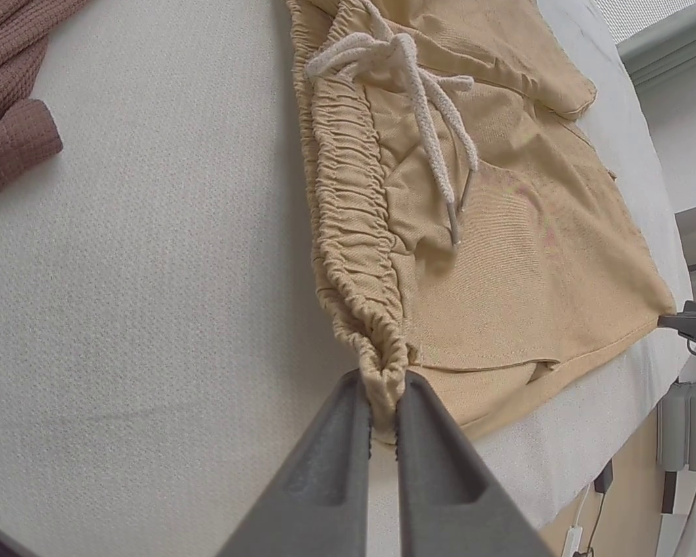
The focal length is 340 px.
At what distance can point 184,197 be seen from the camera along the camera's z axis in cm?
12.0

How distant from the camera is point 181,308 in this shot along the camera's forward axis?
4.64 inches

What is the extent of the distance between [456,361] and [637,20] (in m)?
2.03

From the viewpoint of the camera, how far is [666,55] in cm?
104.7

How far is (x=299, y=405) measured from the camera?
13.8cm

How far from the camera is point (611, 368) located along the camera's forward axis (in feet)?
1.01

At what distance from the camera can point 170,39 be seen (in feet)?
0.38

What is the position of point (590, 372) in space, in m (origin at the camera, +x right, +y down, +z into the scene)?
(0.221, 0.099, 0.276)

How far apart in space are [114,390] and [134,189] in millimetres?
70

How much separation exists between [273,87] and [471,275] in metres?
0.14

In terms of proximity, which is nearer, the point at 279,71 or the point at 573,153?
the point at 279,71

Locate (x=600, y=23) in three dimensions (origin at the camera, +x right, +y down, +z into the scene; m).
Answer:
(0.932, -0.883, 0.804)

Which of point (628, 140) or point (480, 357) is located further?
point (628, 140)

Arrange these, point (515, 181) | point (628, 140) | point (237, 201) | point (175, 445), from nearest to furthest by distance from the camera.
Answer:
1. point (175, 445)
2. point (237, 201)
3. point (515, 181)
4. point (628, 140)

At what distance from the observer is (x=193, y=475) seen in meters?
0.11

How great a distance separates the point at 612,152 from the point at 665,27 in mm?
1554

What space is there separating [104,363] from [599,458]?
0.41 metres

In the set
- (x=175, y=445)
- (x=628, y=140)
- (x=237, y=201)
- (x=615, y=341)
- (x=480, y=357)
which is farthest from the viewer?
(x=628, y=140)

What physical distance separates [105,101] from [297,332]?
11.9cm

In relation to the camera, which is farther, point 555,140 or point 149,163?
point 555,140

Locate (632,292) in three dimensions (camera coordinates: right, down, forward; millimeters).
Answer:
(312, 32, 309)

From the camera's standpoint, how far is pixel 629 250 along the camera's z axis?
31.0 centimetres

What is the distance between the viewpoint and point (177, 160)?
0.12 metres
